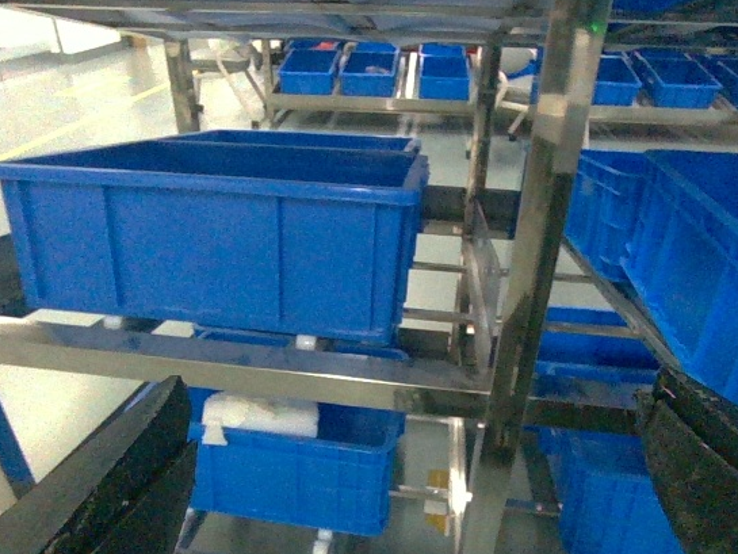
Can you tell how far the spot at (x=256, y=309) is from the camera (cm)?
59.7cm.
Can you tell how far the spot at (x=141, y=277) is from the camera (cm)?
60.8cm.
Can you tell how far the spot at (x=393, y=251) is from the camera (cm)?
55.2cm.
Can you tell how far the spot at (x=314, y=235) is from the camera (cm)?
55.5cm.
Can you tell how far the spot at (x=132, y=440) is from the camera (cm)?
8.0cm.
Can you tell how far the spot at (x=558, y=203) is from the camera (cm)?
42.0cm.
